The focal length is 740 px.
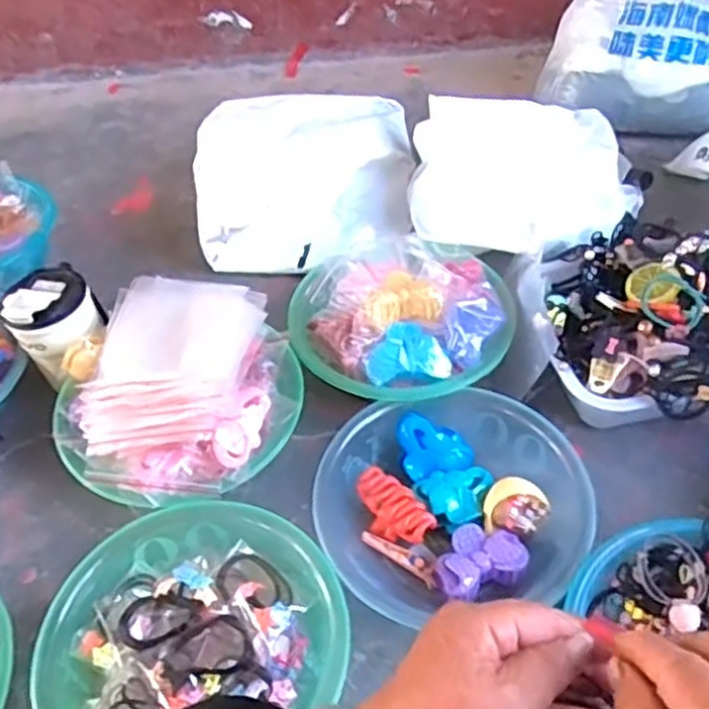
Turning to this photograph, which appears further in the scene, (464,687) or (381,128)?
(381,128)

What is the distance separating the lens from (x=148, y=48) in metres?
1.357

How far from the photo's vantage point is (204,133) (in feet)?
3.376

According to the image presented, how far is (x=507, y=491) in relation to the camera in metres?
0.680

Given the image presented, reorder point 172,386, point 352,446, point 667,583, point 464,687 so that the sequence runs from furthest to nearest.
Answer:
point 352,446, point 172,386, point 667,583, point 464,687

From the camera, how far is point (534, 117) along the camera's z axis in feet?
3.299

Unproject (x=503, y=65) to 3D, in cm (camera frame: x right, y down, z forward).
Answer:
(26.6, -51.6, 132.1)

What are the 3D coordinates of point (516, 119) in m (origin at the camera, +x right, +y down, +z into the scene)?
(0.218, -0.316, 0.998)

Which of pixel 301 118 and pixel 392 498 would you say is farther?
pixel 301 118

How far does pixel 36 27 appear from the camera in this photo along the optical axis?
1.261m

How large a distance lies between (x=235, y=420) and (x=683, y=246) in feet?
1.563

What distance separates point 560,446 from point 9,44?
117.4 cm

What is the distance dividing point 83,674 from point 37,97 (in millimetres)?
1040

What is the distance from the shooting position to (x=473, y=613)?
12.97 inches

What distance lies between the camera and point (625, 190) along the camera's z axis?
0.966m

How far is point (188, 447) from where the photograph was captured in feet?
2.215

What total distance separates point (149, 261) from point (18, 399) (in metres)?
0.268

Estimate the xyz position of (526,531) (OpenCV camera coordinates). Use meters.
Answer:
(0.157, 0.162, 0.677)

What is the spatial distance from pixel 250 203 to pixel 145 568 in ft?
1.637

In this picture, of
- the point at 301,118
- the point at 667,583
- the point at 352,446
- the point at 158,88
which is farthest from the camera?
the point at 158,88

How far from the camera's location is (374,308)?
29.18 inches

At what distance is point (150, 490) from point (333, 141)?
1.837ft

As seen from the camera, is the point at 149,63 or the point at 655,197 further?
the point at 149,63
